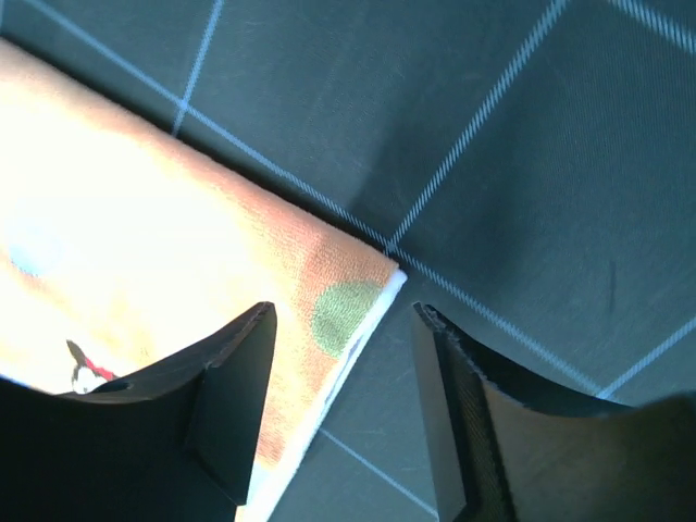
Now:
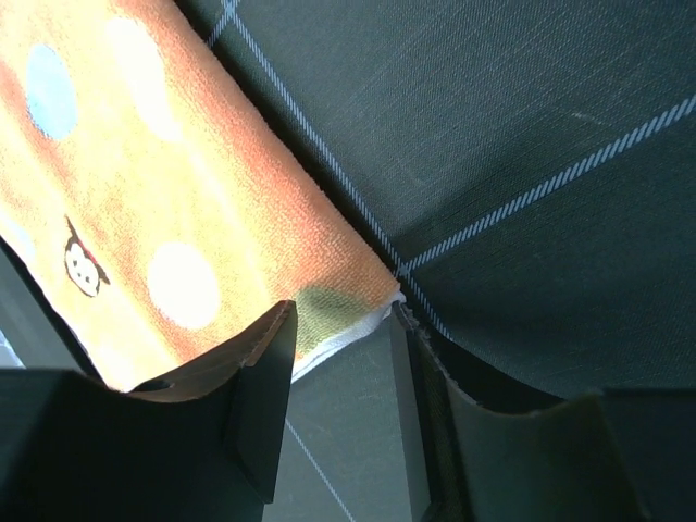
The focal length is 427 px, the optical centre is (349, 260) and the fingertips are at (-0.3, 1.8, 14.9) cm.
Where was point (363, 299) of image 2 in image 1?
[373, 282]
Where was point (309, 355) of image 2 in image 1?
[343, 354]
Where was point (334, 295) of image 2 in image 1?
[349, 286]
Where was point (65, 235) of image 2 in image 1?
[71, 364]
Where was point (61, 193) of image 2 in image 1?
[63, 319]
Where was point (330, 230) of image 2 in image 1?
[327, 235]
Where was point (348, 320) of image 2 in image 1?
[367, 304]
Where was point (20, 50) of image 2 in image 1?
out of view
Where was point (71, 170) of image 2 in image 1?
[68, 295]
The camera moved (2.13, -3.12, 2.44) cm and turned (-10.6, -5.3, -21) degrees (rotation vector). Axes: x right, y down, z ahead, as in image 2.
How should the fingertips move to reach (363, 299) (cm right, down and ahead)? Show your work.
Same point in image 1: (373, 282)
Lens distortion: small
Corrected for the turn = (373, 282) rotated by (10.6, 5.3, 21) degrees = (417, 219)
Parallax in y = 219 - 299 = -80 px
Pixels from centre = 219 - 260 = -41 px
Depth = (focal length * move down - pixels from centre * move ahead) / parallax = (427 * (-3.12) - (-41) * 2.44) / (-80) = (-1332.24 - (-100.04)) / (-80) = -1232.2 / (-80) = 15.4 cm
Right of the camera = (x - centre x) * depth / focal length = (363 - 349) * 15.4 / 427 = 0.5 cm
Down from the camera = (y - centre y) * depth / focal length = (299 - 260) * 15.4 / 427 = 1.4 cm
Offset = (right, down, depth) - fingertips = (0.5, 1.4, 15.4) - (-0.3, 1.8, 14.9) = (0.8, -0.4, 0.5) cm
Would the fingertips close on that exact spot? maybe
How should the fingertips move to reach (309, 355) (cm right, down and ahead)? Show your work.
Same point in image 1: (343, 354)
Lens distortion: small
Corrected for the turn = (343, 354) rotated by (10.6, 5.3, 21) degrees = (363, 274)
Parallax in y = 274 - 355 = -81 px
Pixels from centre = 274 - 260 = 14 px
Depth = (focal length * move down - pixels from centre * move ahead) / parallax = (427 * (-3.12) - 14 * 2.44) / (-81) = (-1332.24 - 34.16) / (-81) = -1366.4 / (-81) = 16.9 cm
Right of the camera = (x - centre x) * depth / focal length = (309 - 349) * 16.9 / 427 = -1.6 cm
Down from the camera = (y - centre y) * depth / focal length = (355 - 260) * 16.9 / 427 = 3.8 cm
Offset = (right, down, depth) - fingertips = (-1.6, 3.8, 16.9) - (-0.3, 1.8, 14.9) = (-1.3, 2.0, 2.0) cm
Would the fingertips close on that exact spot? no
